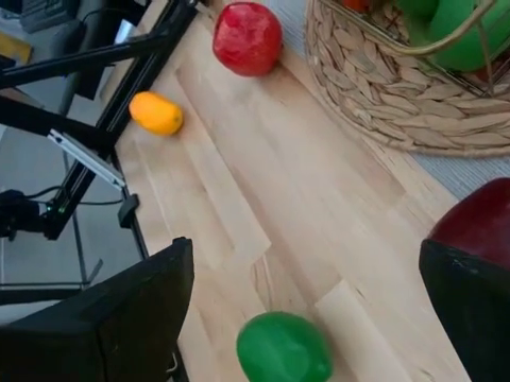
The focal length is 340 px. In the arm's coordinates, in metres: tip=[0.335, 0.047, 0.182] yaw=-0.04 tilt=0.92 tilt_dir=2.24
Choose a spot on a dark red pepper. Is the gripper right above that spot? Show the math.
Dark red pepper: at (506, 224)
Spot straight below the gripper: (465, 278)
Offset right in the image ≈ 0.038 m
Offset up in the image ≈ 0.027 m
Image right, in the arm's axes = (cos(yaw), sin(yaw)) = (cos(-0.04), sin(-0.04)) = (0.999, -0.040)
Image up, in the arm's axes = (-sin(yaw), cos(yaw)) = (0.040, 0.999)
Move = offset right × image right + offset up × image up = 0.038 × (0.999, -0.040) + 0.027 × (0.040, 0.999) = (0.039, 0.025) m
Target = tip + move = (0.335, 0.047) + (0.039, 0.025) = (0.374, 0.072) m
Distance to move = √(0.039² + 0.025²) = 0.046 m
Lined up (within 0.02 m)? 0.046 ≥ 0.02, so no
